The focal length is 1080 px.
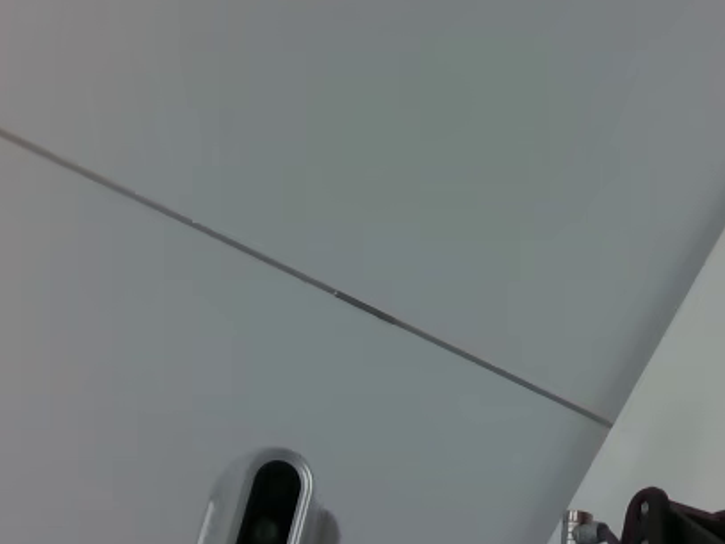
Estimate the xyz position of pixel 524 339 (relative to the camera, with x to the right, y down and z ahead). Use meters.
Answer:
(0.110, 0.046, 0.726)

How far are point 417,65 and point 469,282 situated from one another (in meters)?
0.15

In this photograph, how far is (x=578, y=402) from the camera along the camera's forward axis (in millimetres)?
740

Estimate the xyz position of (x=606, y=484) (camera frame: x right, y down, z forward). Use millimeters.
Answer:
(163, 142, 715)

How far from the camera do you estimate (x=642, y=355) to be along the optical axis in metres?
0.74

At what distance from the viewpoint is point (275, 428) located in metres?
0.71

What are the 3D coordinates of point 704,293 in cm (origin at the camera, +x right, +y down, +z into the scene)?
(22.8, 1.4, 70.8)

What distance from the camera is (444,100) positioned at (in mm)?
682

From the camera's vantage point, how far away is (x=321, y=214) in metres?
0.69

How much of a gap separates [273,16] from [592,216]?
0.24 m

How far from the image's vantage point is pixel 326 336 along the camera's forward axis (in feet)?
2.31

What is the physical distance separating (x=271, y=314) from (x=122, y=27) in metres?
0.20

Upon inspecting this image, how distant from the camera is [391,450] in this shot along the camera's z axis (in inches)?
28.65

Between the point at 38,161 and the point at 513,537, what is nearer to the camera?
the point at 38,161

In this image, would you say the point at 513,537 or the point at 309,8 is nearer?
the point at 309,8

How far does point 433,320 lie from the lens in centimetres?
71.3

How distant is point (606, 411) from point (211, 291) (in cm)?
28.4

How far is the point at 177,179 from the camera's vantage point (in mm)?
669

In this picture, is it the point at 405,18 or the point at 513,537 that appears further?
the point at 513,537

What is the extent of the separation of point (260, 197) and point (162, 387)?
137 millimetres

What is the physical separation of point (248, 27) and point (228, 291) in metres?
0.16
